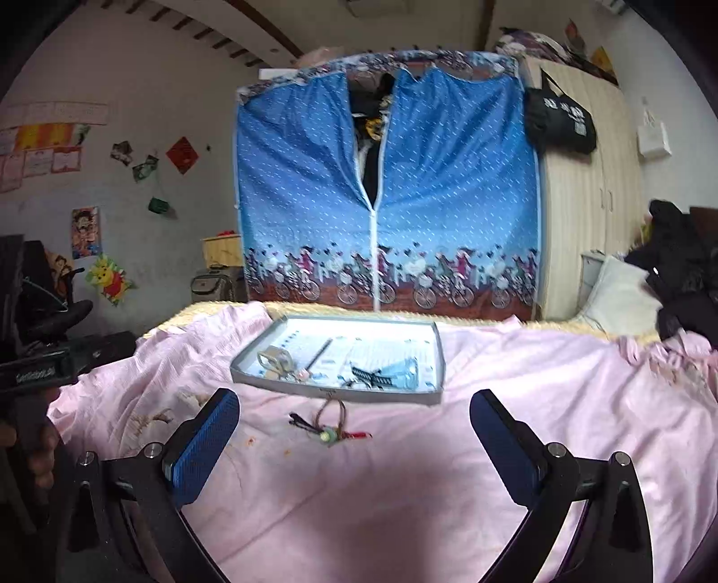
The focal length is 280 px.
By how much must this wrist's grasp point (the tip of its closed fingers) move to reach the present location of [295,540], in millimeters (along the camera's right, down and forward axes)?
(-51, 156, 40)

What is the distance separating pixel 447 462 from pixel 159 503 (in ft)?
0.938

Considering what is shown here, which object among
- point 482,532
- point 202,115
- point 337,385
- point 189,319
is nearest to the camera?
point 482,532

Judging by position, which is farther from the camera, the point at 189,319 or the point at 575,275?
the point at 575,275

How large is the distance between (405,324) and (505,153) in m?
0.959

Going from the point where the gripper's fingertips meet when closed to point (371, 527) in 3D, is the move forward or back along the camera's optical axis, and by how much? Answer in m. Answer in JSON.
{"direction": "forward", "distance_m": 0.055}

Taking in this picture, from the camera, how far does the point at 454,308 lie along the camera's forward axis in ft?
3.907

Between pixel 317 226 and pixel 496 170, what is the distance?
0.859 metres

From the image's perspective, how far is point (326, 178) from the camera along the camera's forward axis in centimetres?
118.5

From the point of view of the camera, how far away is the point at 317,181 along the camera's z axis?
119.9cm

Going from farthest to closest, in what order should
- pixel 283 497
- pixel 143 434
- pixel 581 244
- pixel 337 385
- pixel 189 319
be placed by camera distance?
pixel 581 244
pixel 189 319
pixel 337 385
pixel 143 434
pixel 283 497

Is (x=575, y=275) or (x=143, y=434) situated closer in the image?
(x=143, y=434)

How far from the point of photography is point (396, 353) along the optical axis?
0.515m

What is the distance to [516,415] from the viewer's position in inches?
12.39

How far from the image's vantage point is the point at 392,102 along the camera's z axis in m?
0.985

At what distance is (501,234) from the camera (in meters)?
1.035

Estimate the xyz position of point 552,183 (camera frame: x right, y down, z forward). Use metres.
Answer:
(0.924, -0.604, 0.935)

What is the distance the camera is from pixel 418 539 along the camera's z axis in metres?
0.167

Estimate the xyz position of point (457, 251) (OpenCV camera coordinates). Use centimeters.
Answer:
(44.1, -26.0, 110.4)

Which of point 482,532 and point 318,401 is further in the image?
point 318,401

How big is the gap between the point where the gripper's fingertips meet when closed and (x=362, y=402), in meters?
0.264

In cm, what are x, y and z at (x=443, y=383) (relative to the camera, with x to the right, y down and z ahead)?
(12.5, 10.0, 36.8)

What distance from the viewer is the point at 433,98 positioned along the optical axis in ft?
3.044

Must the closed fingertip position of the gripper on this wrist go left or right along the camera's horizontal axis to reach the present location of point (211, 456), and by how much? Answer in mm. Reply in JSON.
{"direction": "left", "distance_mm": 50}

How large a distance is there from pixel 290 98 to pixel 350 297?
1.113 meters

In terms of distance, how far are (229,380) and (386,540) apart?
36.7 centimetres

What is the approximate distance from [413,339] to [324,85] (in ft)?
4.315
